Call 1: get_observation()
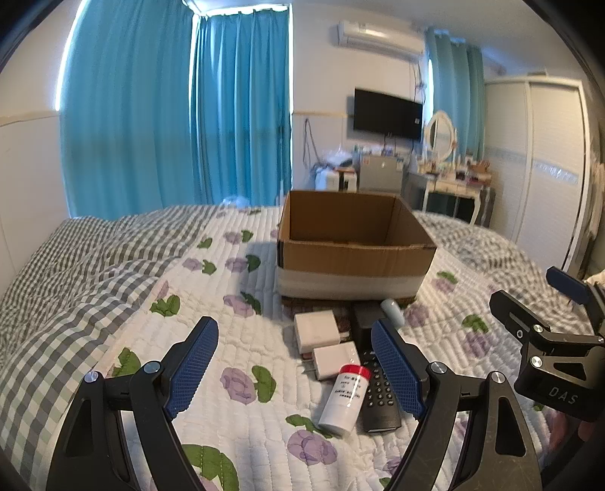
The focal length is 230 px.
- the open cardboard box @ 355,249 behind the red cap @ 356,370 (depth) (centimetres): 5.4
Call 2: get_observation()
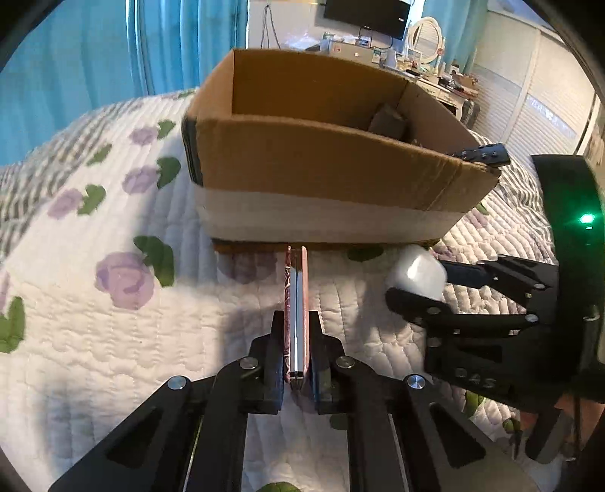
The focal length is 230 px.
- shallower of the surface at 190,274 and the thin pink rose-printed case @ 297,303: thin pink rose-printed case @ 297,303
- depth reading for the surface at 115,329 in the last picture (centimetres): 11.1
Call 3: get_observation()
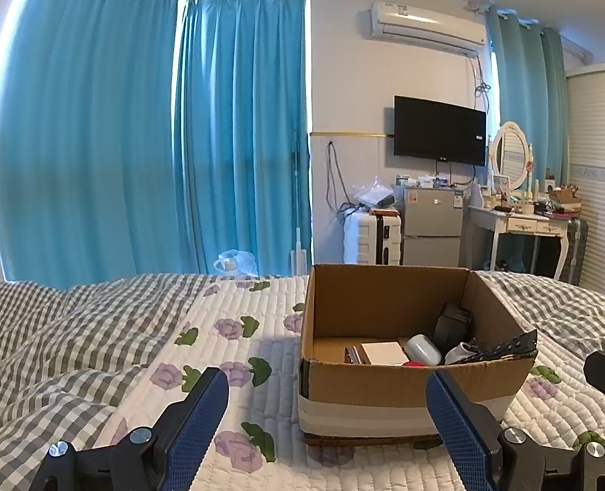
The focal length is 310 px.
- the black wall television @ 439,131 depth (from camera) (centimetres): 195.6
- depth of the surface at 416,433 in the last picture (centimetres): 23.5
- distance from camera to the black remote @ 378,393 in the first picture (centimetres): 21.8
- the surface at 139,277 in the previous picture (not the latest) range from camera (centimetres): 13.3
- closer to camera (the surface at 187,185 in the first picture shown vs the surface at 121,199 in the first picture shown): surface at 121,199 in the first picture shown
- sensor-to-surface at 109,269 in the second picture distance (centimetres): 12.1
